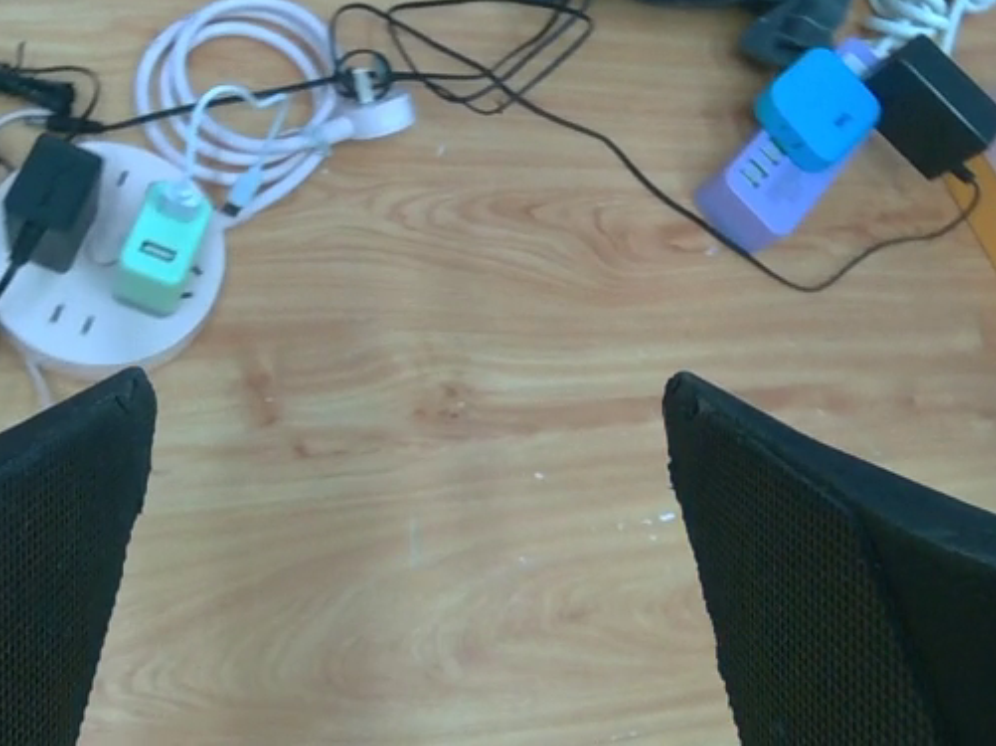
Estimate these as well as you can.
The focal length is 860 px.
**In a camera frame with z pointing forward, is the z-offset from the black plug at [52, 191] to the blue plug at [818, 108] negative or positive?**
Positive

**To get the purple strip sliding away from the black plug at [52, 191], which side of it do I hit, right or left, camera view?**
Left

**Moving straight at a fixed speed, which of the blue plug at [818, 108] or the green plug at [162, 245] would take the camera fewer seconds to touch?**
The green plug

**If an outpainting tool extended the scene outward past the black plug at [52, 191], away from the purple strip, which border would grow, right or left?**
Left

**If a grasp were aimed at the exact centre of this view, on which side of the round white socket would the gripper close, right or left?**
Right

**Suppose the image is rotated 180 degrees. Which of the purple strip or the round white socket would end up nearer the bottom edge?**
The purple strip

